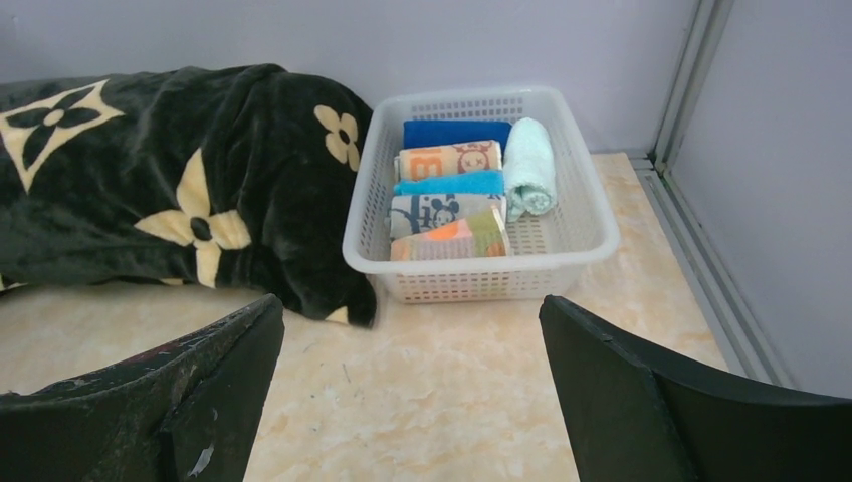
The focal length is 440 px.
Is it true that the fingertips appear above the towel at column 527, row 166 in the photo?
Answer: No.
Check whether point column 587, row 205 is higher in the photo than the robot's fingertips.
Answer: Yes.
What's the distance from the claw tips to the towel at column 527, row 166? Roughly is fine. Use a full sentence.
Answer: Distance from the claw tips to the towel at column 527, row 166 is estimated at 42 centimeters.
